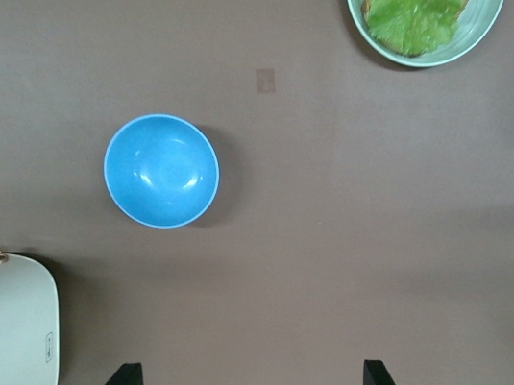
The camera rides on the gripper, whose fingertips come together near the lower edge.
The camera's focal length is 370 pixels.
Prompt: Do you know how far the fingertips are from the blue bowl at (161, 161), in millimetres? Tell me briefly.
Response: 381 millimetres away.

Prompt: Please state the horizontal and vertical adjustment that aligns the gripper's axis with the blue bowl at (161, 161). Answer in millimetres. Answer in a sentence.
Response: It's 143 millimetres to the left and 120 millimetres up.

